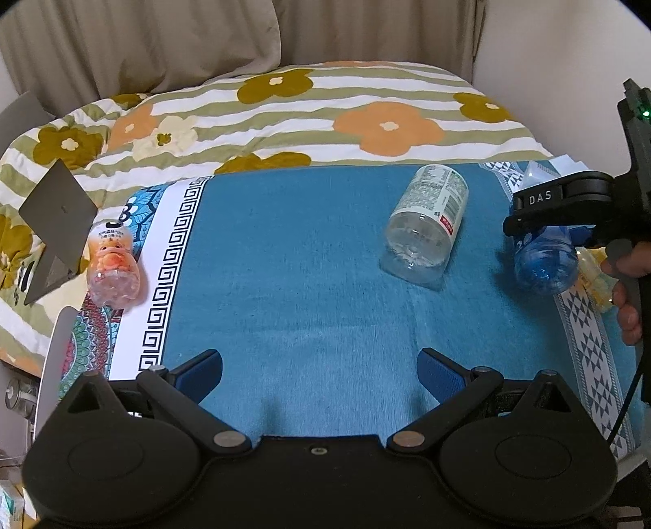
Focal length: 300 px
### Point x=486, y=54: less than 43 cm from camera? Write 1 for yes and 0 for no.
0

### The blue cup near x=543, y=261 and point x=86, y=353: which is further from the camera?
point x=86, y=353

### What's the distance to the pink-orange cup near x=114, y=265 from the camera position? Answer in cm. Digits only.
23.7

